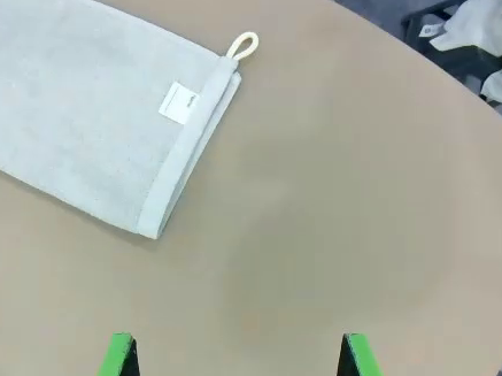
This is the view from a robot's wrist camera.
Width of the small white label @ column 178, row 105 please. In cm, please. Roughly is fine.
around 3 cm
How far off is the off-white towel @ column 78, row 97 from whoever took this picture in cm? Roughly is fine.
around 35 cm
